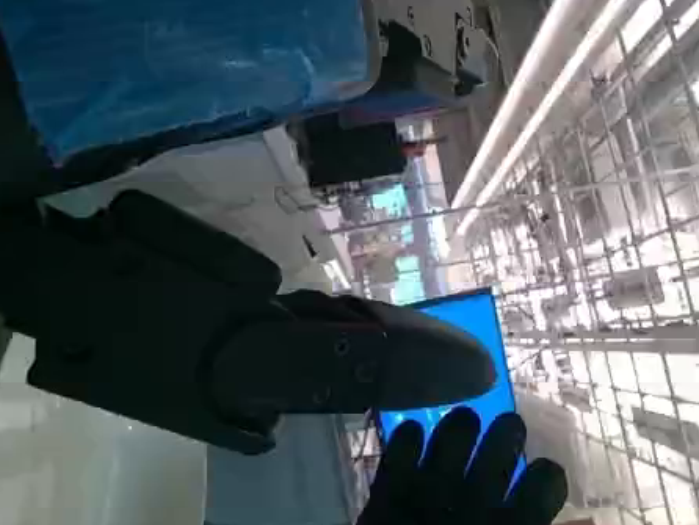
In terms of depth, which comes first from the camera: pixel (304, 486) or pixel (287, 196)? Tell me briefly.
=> That would be pixel (304, 486).
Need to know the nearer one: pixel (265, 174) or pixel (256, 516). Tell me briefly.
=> Pixel (256, 516) is closer.
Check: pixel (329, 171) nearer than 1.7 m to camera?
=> no
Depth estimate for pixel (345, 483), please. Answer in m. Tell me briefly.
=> Roughly 1.23 m from the viewpoint.
